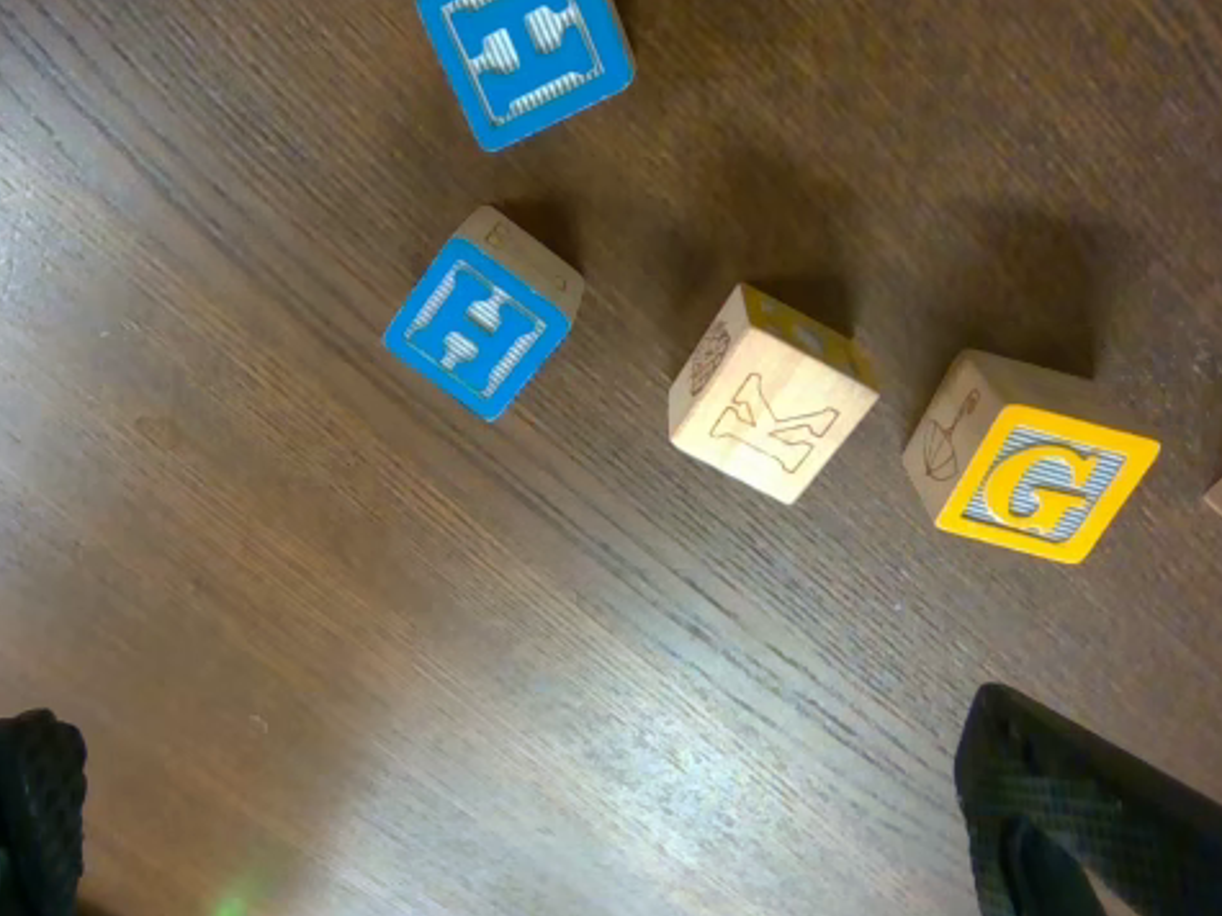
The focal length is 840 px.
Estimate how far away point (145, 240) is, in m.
0.211
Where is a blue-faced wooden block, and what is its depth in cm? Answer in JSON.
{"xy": [484, 317], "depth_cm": 16.8}
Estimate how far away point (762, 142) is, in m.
0.173
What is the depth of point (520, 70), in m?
0.147
